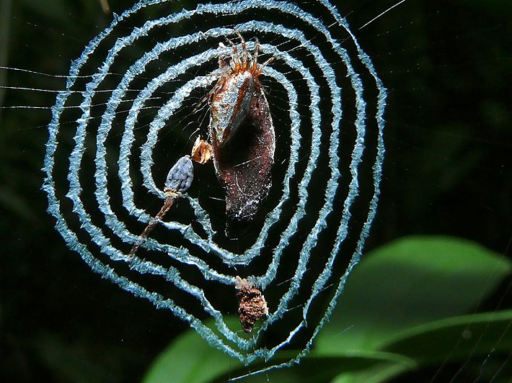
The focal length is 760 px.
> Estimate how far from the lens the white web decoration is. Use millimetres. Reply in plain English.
It's 155 mm away.
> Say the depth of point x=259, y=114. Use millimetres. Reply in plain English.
About 146 mm from the camera.
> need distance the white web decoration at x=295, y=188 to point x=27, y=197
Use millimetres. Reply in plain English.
About 54 mm, straight-line.
